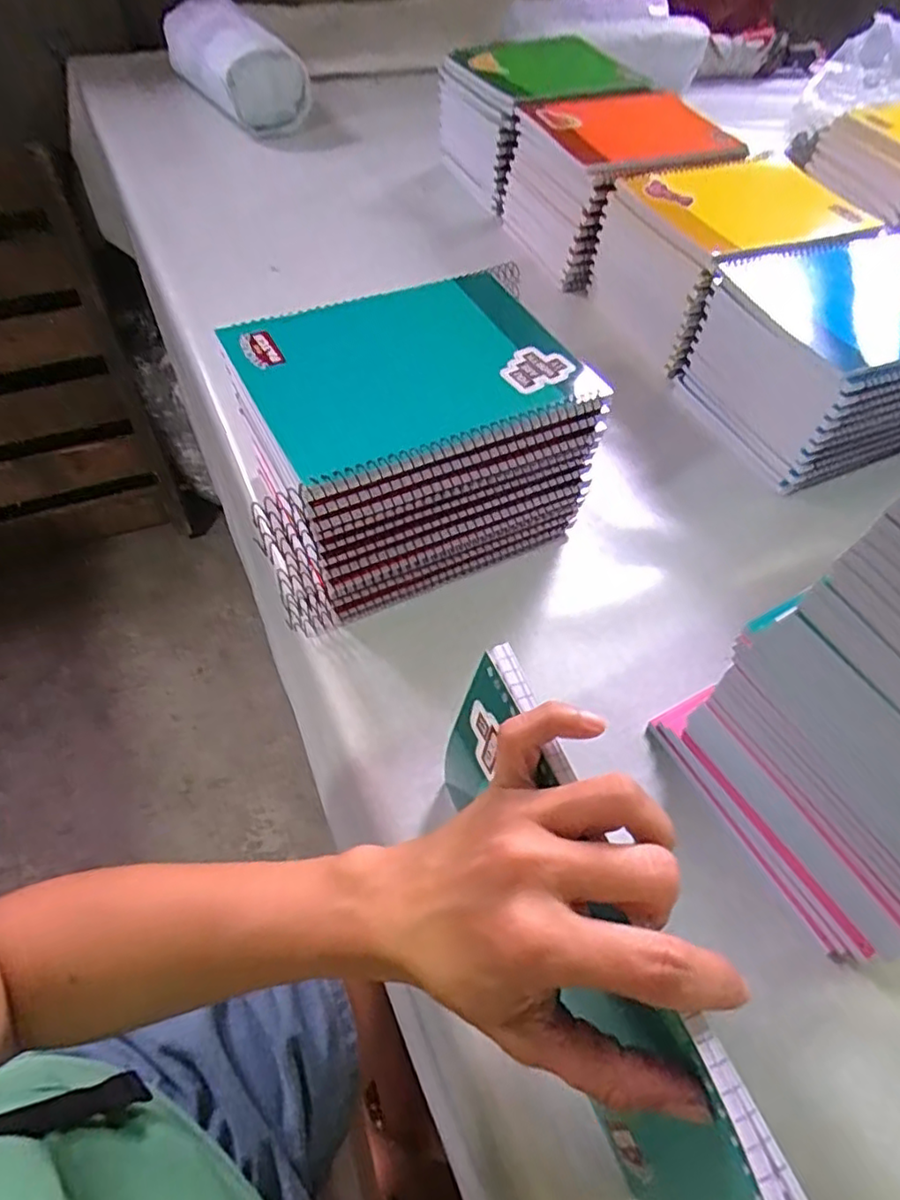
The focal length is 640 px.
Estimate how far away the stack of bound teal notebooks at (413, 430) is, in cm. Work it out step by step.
Edges: (260, 472), (612, 395)
Physical span: about 25.5 cm
Span in the image = sqrt((612 - 260)^2 + (472 - 395)^2) = 360 px
Depth = focal length * physical span / span in the image = 640 * 25.5 / 360 = 45.3 cm
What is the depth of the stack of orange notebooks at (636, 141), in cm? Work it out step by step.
Edges: (513, 237), (679, 97)
Physical span: about 24.0 cm
Span in the image = sqrt((679 - 513)^2 + (237 - 97)^2) = 217 px
Depth = focal length * physical span / span in the image = 640 * 24.0 / 217 = 70.8 cm
